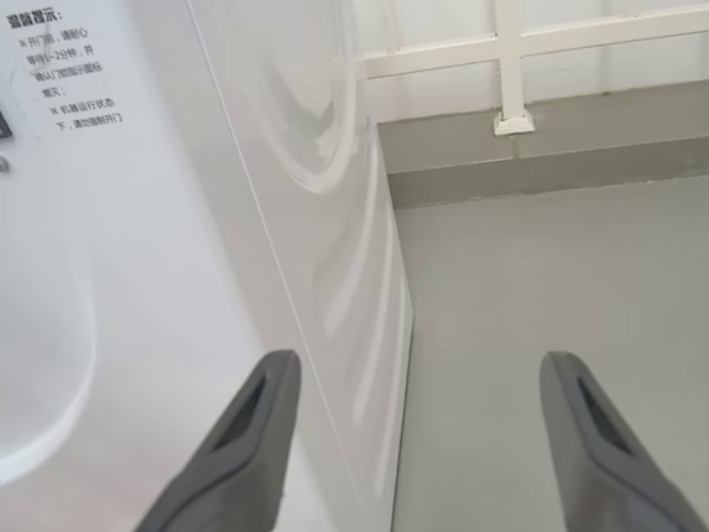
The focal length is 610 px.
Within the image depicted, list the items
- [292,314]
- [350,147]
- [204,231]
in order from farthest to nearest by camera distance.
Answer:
1. [350,147]
2. [292,314]
3. [204,231]

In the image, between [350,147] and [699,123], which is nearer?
[350,147]

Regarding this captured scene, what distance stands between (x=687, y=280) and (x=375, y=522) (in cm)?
54.3

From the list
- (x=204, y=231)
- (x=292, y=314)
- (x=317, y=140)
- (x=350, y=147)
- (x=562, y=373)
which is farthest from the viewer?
(x=350, y=147)

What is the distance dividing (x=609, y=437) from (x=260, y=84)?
30.9cm

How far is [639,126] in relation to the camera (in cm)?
101.4

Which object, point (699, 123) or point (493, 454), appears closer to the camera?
point (493, 454)

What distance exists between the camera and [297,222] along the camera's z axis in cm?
38.7

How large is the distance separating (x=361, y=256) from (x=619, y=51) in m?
0.815

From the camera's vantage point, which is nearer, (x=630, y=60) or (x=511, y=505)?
(x=511, y=505)

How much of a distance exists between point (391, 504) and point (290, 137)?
38.1 cm

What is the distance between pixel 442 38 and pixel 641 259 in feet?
1.751

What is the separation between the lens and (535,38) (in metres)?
1.012

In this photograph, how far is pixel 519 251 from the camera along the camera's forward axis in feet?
3.020

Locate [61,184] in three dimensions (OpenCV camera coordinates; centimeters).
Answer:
(-13.2, -3.6, 27.9)

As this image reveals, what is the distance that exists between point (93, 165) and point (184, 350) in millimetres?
108

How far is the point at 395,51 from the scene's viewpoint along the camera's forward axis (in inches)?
42.39

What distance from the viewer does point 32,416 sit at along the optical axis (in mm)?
402

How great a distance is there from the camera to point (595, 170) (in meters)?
1.006

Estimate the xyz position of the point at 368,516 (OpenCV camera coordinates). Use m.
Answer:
(0.011, 0.208, 0.498)

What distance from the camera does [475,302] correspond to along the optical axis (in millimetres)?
843

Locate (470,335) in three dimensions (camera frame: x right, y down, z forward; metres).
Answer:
(0.153, 0.093, 0.789)

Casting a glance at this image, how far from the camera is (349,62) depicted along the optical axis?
1.912 ft
